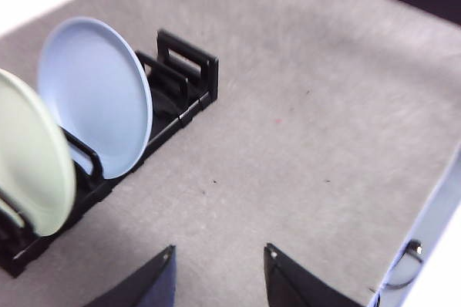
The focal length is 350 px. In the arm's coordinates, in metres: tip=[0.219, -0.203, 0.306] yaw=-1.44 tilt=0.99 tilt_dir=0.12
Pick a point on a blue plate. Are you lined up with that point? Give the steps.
Blue plate: pixel (95, 96)
Where the gripper would land if it went straight down: below the picture
Offset right in the picture ≈ -0.165 m
Offset up in the picture ≈ 0.318 m
Picture right, in the arm's axes = (cos(yaw), sin(yaw)) = (cos(-1.44), sin(-1.44)) = (0.130, -0.991)
Picture up, in the arm's axes = (-sin(yaw), cos(yaw)) = (0.991, 0.130)
Move = offset right · picture right + offset up · picture up = -0.165 · (0.130, -0.991) + 0.318 · (0.991, 0.130) = (0.294, 0.205) m
Target = tip + move = (0.219, -0.203) + (0.294, 0.205) = (0.513, 0.002) m
Distance to move = √(0.294² + 0.205²) = 0.358 m
Lined up (within 0.02 m)? 0.358 ≥ 0.02, so no
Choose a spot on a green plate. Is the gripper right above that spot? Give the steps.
Green plate: pixel (17, 147)
Where the gripper would land if it went straight down: below the picture
Offset right in the picture ≈ -0.243 m
Offset up in the picture ≈ 0.232 m
Picture right, in the arm's axes = (cos(yaw), sin(yaw)) = (cos(-1.44), sin(-1.44)) = (0.130, -0.991)
Picture up, in the arm's axes = (-sin(yaw), cos(yaw)) = (0.991, 0.130)
Move = offset right · picture right + offset up · picture up = -0.243 · (0.130, -0.991) + 0.232 · (0.991, 0.130) = (0.198, 0.271) m
Target = tip + move = (0.219, -0.203) + (0.198, 0.271) = (0.417, 0.068) m
Distance to move = √(0.198² + 0.271²) = 0.336 m
Lined up (within 0.02 m)? 0.336 ≥ 0.02, so no
